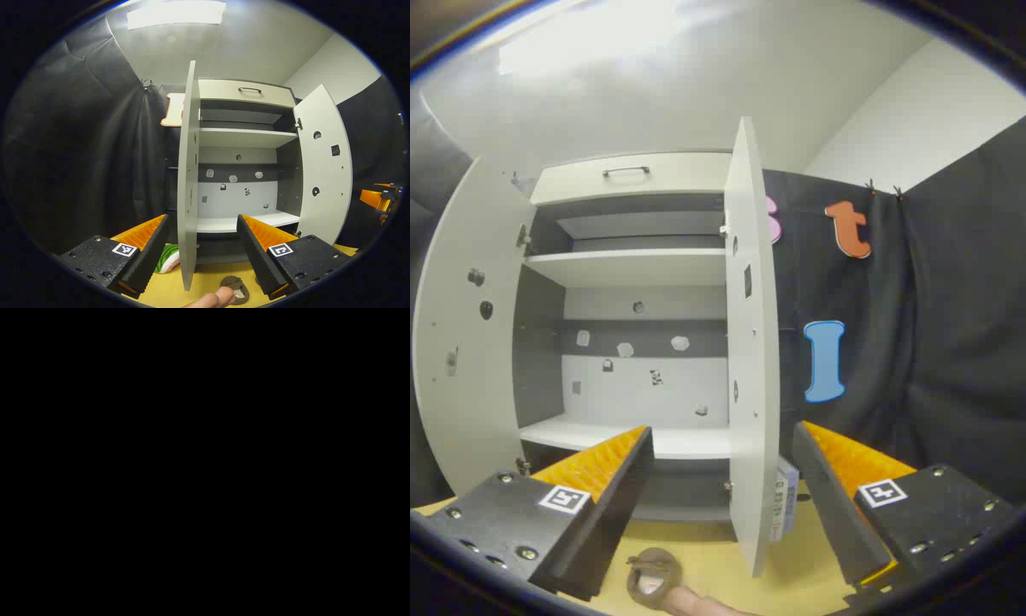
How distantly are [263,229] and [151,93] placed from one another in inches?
42.87

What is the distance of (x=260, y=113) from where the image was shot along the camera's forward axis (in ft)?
2.03

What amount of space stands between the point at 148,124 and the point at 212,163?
1.648 ft

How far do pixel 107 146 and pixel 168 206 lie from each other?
517 millimetres

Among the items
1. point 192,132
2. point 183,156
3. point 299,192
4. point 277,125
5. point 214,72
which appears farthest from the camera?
point 214,72

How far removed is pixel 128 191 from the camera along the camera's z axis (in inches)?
25.26

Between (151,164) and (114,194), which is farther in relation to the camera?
(151,164)

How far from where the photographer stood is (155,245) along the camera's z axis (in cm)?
8.7

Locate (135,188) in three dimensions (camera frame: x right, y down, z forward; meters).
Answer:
(-0.399, 0.228, 0.694)

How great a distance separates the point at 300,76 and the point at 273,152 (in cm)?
165.4

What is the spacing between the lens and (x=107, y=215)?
16.53 inches

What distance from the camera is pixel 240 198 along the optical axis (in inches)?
27.46

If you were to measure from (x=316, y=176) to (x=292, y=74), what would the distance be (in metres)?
1.99

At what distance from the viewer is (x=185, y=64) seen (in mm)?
1469

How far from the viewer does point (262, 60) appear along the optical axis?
1289mm

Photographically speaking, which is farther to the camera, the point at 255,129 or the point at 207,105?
the point at 255,129

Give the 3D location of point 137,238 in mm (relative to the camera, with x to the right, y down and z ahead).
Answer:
(-58, 82, 84)

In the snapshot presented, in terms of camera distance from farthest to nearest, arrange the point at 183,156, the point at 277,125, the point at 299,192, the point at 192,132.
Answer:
the point at 277,125, the point at 299,192, the point at 192,132, the point at 183,156

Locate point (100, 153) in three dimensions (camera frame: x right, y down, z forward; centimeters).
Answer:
(-43.7, -0.2, 44.6)

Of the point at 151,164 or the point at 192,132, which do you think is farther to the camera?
the point at 151,164

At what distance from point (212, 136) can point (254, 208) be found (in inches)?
19.93

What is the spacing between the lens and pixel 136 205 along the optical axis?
26.19 inches

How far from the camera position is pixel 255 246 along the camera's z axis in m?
0.08
